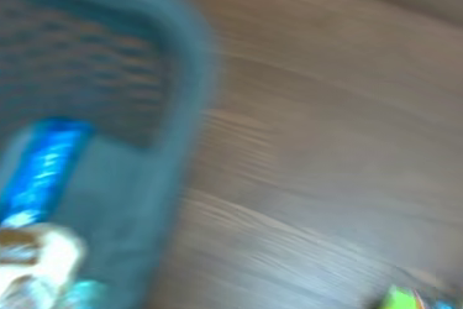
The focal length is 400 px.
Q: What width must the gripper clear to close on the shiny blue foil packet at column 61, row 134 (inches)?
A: 2.2
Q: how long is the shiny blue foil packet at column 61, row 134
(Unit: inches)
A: 5.6
